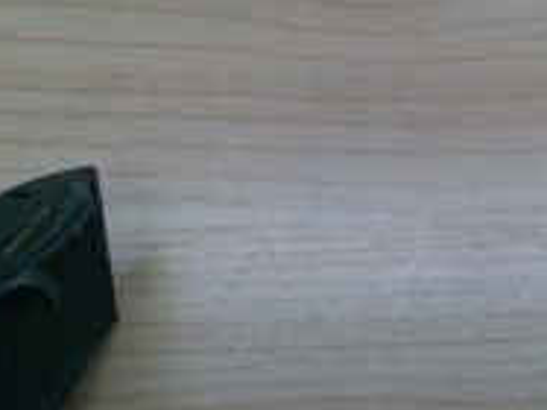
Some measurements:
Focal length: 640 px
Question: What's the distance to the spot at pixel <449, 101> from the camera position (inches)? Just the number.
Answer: 5.5

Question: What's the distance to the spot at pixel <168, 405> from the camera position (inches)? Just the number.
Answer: 4.8

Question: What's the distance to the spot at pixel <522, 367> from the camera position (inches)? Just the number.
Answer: 4.5

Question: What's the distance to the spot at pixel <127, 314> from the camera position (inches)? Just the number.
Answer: 4.7

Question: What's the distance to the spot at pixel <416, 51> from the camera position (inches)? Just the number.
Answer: 5.7

